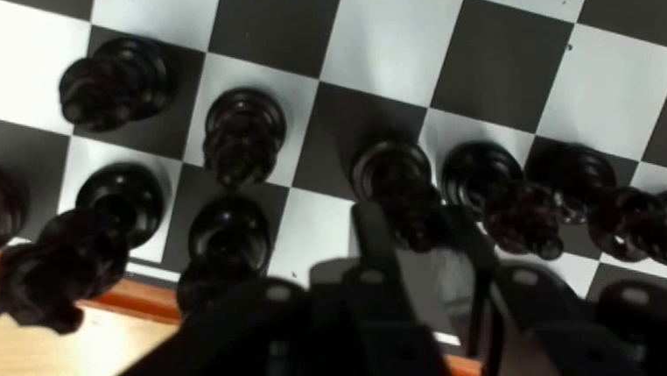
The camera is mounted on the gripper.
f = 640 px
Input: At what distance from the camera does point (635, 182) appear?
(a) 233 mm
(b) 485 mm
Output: a
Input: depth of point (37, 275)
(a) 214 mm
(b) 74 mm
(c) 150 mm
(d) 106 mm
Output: c
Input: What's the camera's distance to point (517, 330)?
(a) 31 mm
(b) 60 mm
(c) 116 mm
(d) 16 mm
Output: c
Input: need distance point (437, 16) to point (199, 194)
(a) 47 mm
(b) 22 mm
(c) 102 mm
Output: c
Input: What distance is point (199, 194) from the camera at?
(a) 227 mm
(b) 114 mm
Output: a
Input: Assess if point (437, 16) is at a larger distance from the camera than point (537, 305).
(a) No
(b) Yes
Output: b
